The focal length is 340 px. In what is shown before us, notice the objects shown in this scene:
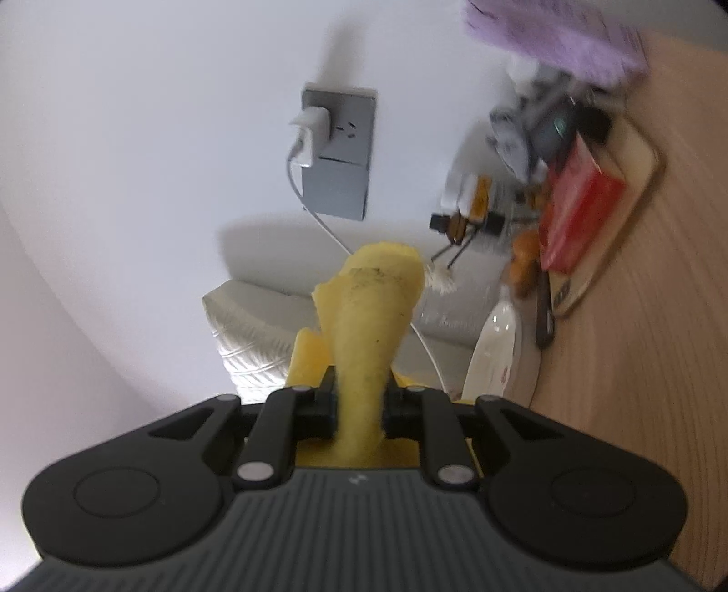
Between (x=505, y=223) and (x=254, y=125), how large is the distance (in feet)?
1.04

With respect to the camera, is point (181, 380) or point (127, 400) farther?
point (127, 400)

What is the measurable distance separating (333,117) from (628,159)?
30.2 cm

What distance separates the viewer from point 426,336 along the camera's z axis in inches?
21.15

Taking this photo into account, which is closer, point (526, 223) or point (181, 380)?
point (526, 223)

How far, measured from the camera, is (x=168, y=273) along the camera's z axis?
26.13 inches

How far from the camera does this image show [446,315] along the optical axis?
0.49 m

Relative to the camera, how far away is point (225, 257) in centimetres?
56.5

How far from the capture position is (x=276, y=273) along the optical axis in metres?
0.55

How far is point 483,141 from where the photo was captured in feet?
1.03

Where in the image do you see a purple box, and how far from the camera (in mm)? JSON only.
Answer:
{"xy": [554, 36], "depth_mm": 131}

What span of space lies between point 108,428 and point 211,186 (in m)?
2.27

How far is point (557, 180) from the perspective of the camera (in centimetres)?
21.0

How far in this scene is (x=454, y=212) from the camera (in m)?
0.37

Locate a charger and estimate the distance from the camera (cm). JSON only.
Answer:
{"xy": [315, 127], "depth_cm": 32.1}

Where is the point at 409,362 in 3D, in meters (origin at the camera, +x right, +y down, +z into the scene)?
(0.075, 0.096, 0.505)

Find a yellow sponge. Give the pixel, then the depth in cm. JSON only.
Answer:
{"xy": [368, 328], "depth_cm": 11.0}

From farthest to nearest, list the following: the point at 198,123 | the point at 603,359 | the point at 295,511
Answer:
the point at 198,123 > the point at 603,359 > the point at 295,511

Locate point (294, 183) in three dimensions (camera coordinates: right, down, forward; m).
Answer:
(-0.084, -0.149, 0.421)

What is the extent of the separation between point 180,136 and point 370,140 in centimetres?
28.0
